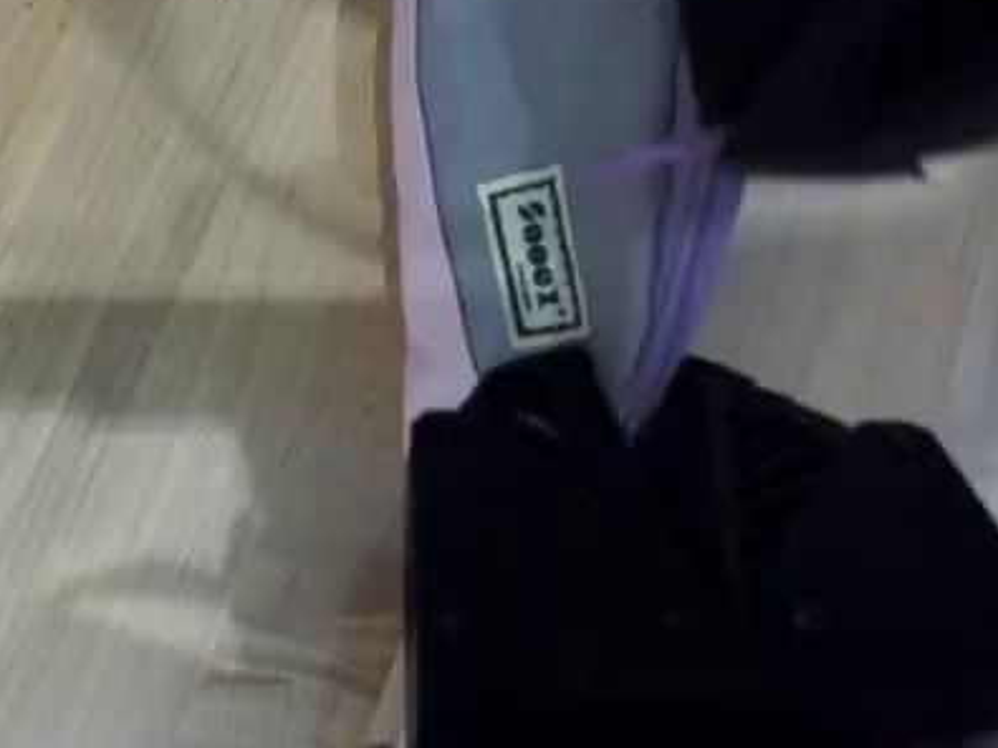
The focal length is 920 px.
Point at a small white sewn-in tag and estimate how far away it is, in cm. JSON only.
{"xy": [524, 198], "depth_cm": 19.4}
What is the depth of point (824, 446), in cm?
16.0
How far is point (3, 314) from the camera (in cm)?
23.8
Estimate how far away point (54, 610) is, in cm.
23.1
